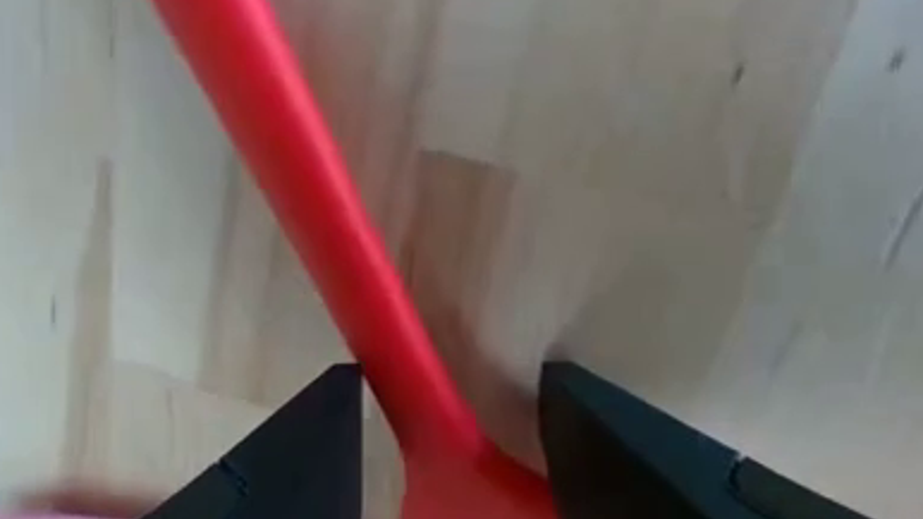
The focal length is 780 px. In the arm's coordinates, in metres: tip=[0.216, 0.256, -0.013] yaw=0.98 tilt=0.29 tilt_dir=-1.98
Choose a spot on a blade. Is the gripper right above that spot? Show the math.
Blade: at (443, 431)
Spot straight below the gripper: (470, 402)
Offset right in the image ≈ -0.001 m
Offset up in the image ≈ 0.002 m
Image right, in the arm's axes = (cos(yaw), sin(yaw)) = (cos(0.98), sin(0.98)) = (0.557, 0.830)
Image up, in the arm's axes = (-sin(yaw), cos(yaw)) = (-0.830, 0.557)
Move = offset right · image right + offset up · image up = -0.001 · (0.557, 0.830) + 0.002 · (-0.830, 0.557) = (-0.002, 0.000) m
Goal = tip + move = (0.216, 0.256) + (-0.002, 0.000) = (0.214, 0.256) m
Length of the move = √((-0.002)² + 0.000²) = 0.002 m
Lined up (within 0.02 m)? 0.002 < 0.02, so yes
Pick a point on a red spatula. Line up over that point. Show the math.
Red spatula: at (280, 130)
Spot straight below the gripper: (470, 402)
Offset right in the image ≈ -0.020 m
Offset up in the image ≈ 0.040 m
Image right, in the arm's axes = (cos(yaw), sin(yaw)) = (cos(0.98), sin(0.98)) = (0.557, 0.830)
Image up, in the arm's axes = (-sin(yaw), cos(yaw)) = (-0.830, 0.557)
Move = offset right · image right + offset up · image up = -0.020 · (0.557, 0.830) + 0.040 · (-0.830, 0.557) = (-0.044, 0.006) m
Goal = tip + move = (0.216, 0.256) + (-0.044, 0.006) = (0.172, 0.262) m
Length of the move = √((-0.044)² + 0.006²) = 0.044 m
Lined up already (within 0.02 m)? 0.044 ≥ 0.02, so no
